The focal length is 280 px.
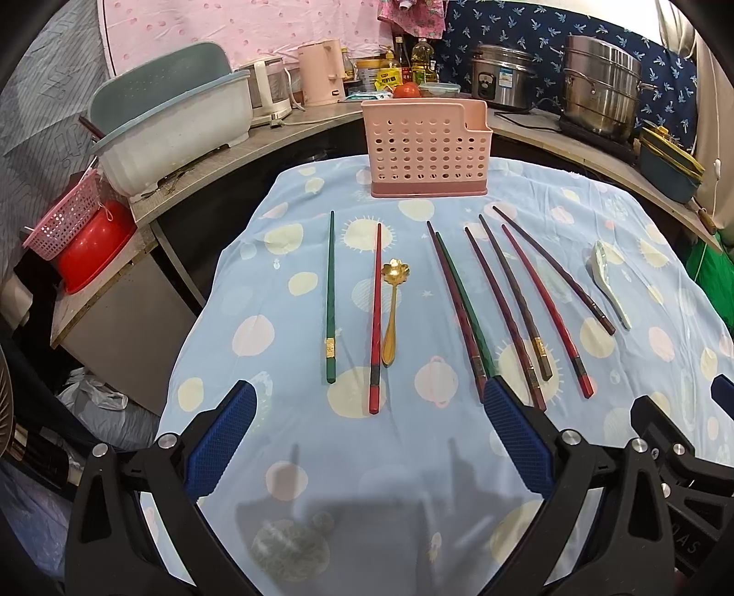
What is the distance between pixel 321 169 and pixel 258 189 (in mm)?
485

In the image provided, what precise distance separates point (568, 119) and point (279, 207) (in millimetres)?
918

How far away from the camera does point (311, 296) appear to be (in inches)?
11.15

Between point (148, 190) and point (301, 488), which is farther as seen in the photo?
point (148, 190)

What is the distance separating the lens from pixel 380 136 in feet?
1.133

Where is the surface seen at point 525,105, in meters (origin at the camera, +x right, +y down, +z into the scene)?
(0.581, -0.711, 0.742)

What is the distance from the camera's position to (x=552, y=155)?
546mm

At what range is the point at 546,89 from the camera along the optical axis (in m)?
0.777

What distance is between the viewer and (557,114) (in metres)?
0.837

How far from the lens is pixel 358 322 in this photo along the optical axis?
25.8 cm

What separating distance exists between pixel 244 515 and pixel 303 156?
3.042ft

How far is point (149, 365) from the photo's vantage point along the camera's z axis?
554mm

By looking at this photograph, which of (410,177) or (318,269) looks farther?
(410,177)

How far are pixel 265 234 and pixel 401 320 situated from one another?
0.217 m

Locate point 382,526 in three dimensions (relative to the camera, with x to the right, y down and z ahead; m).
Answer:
(0.010, 0.146, 0.137)

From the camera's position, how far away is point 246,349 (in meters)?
0.244

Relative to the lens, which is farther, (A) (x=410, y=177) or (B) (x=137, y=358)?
(B) (x=137, y=358)
